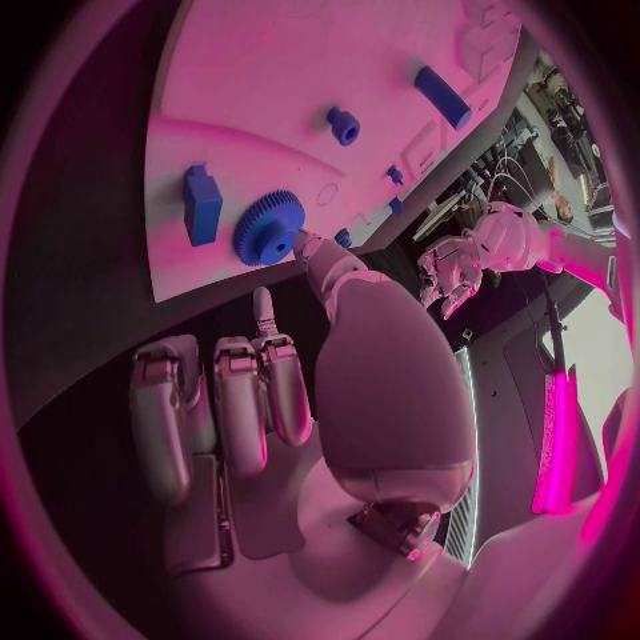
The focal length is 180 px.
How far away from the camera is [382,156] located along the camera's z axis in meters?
0.149

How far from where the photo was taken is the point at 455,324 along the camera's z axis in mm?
2208

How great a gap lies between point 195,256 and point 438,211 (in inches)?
65.45

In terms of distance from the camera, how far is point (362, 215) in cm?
24.0

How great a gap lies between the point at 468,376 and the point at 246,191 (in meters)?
2.705

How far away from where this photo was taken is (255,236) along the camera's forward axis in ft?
0.391

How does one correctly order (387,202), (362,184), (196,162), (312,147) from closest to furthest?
(196,162) < (312,147) < (362,184) < (387,202)

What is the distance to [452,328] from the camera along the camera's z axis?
2.238m

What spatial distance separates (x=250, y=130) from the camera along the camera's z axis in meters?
0.065

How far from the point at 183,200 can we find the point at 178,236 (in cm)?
2.1

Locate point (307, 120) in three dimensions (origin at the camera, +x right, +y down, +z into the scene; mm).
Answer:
(-4, -91, 78)

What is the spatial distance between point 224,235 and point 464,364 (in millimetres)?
2892

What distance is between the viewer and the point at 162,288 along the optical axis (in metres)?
0.103

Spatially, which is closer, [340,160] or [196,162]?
[196,162]

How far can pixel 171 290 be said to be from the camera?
0.112m

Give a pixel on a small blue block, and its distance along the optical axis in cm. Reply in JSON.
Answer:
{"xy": [202, 203], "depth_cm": 5.7}

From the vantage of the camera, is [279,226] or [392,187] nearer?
[279,226]

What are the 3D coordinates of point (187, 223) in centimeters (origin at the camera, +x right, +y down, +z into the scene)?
(-6.1, -3.7, 6.8)
